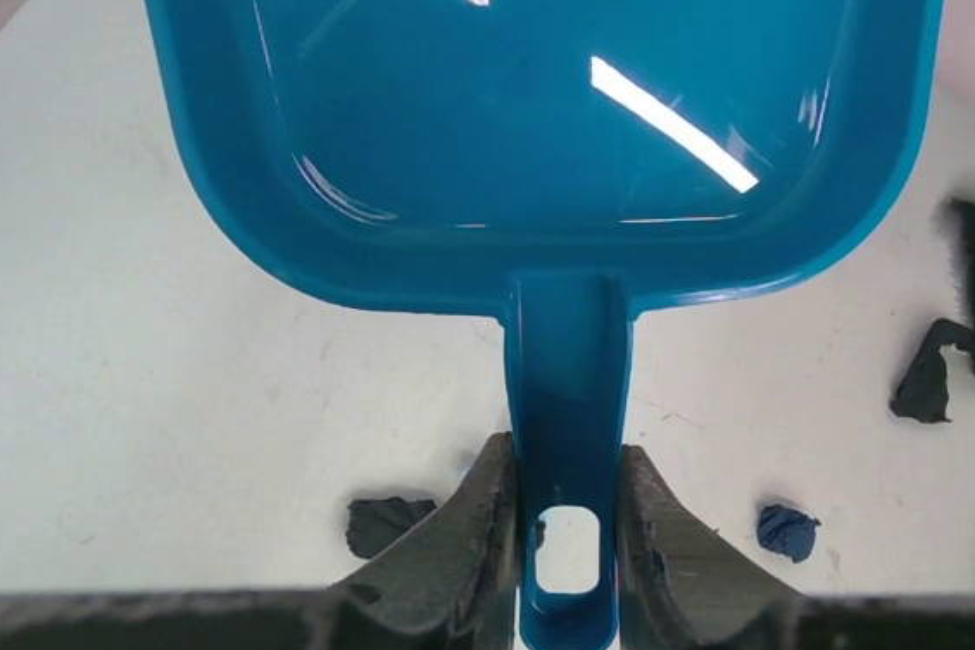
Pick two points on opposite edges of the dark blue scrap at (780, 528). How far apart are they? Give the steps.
Actual span ≈ 3.6 cm
Edge pixels: (759, 519), (813, 544)
Span in the image = √((813 - 759)² + (544 - 519)²) = 60 px
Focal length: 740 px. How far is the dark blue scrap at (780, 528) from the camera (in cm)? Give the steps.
Depth = focal length · actual span / span in the image = 740 · 3.6 / 60 = 44.4 cm
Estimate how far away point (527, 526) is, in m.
0.10
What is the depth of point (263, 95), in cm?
12.7
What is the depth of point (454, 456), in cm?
36.3
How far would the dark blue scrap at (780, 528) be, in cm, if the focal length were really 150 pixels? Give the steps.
Depth = focal length · actual span / span in the image = 150 · 3.6 / 60 = 9.0 cm
